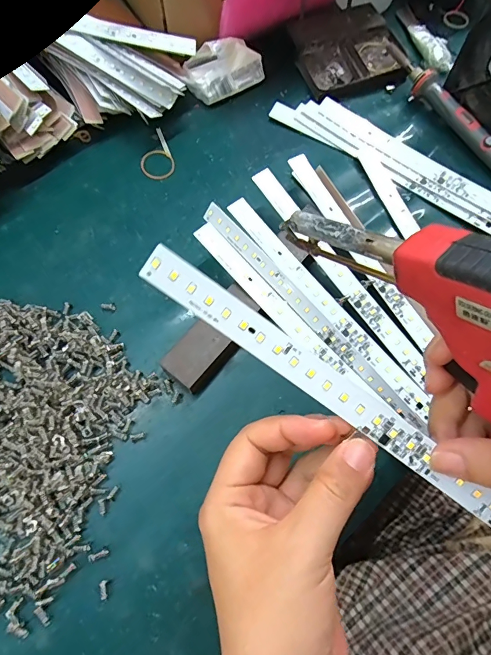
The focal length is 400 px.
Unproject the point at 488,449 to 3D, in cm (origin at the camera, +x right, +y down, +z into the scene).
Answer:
(10.7, 5.4, 17.8)

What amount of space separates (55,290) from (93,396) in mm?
103

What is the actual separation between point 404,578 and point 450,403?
0.171 m

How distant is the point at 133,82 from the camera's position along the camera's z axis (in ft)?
1.259

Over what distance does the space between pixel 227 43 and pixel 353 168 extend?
0.186m

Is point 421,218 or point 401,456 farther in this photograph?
point 421,218

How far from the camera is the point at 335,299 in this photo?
0.323 metres

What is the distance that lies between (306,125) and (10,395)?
1.198ft

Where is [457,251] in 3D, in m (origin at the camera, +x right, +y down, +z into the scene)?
(0.084, -0.030, 0.159)

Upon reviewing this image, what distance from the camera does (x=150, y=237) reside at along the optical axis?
14.34 inches

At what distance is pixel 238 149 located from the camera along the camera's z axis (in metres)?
0.407

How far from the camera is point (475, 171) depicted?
0.401 m

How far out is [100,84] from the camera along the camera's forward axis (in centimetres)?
38.8

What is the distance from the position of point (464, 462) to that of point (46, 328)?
0.293 meters

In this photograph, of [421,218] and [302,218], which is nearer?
[302,218]

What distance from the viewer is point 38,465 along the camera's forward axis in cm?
27.6

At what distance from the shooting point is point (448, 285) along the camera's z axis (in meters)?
0.161

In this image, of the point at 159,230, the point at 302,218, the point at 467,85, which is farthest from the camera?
the point at 467,85

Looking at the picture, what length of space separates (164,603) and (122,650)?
0.113 ft

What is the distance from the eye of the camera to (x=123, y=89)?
0.387m

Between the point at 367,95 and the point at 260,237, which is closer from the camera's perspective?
the point at 260,237

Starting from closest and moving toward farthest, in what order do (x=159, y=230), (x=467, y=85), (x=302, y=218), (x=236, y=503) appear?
1. (x=236, y=503)
2. (x=302, y=218)
3. (x=159, y=230)
4. (x=467, y=85)

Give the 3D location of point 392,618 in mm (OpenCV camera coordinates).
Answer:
(105, 208, 288)
